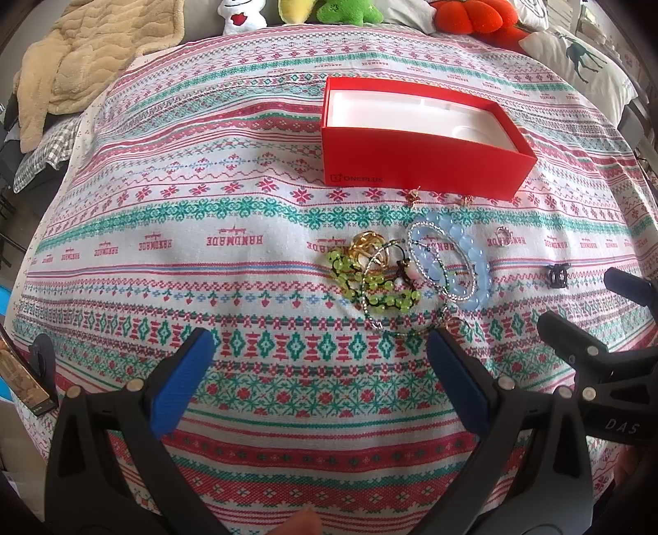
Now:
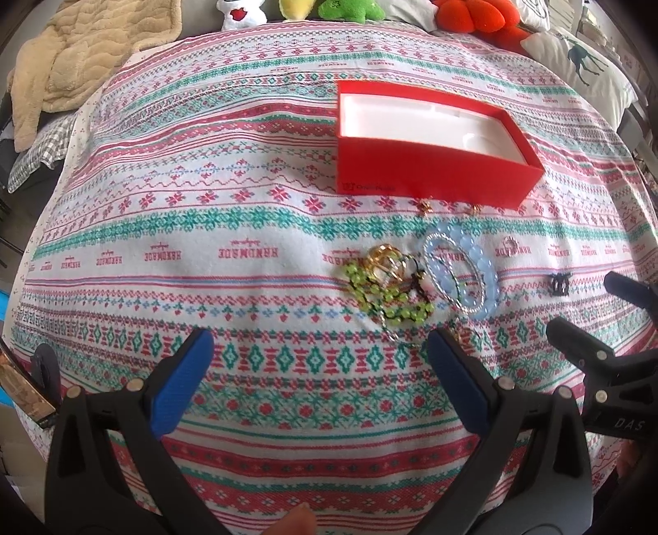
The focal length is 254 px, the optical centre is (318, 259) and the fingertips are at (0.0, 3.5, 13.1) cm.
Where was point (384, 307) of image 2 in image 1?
[367, 293]
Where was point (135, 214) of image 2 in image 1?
[131, 206]
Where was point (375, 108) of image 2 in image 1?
[363, 103]
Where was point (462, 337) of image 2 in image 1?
[451, 327]
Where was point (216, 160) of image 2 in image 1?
[210, 155]
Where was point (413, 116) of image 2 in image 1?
[402, 110]
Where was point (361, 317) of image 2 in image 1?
[343, 304]
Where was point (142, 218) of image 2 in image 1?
[137, 209]
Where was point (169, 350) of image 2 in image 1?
[156, 335]
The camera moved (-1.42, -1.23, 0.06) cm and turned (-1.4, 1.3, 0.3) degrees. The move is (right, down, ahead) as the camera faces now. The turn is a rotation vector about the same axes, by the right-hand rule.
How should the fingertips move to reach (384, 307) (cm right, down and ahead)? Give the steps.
Same point in image 1: (367, 293)
Lens distortion: small
Without the rotation = (367, 293) rotated by (1.4, -1.3, -0.3) degrees = (361, 286)
Parallax in x = 361 - 384 = -23 px
Pixels from centre = 361 - 318 = 43 px
Depth = (focal length * move right - pixels from centre * move ahead) / parallax = (254 * (-1.42) - 43 * 0.06) / (-23) = (-360.68 - 2.58) / (-23) = -363.26 / (-23) = 15.8 cm
Right of the camera ≈ 4.3 cm
Down from the camera ≈ 3.1 cm
Offset = (right, down, depth) - fingertips = (4.3, 3.1, 15.8) - (0.0, 3.5, 13.1) = (4.3, -0.4, 2.7) cm
If I closed now, would that point be between the fingertips? no
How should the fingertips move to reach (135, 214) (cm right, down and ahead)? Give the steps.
Same point in image 1: (131, 206)
Lens distortion: too large to triangulate
Depth ≈ 16.8 cm
Right of the camera ≈ -15.2 cm
Down from the camera ≈ -3.7 cm
Offset = (right, down, depth) - fingertips = (-15.2, -3.7, 16.8) - (0.0, 3.5, 13.1) = (-15.2, -7.2, 3.7) cm
If I closed now, would that point be between the fingertips? no
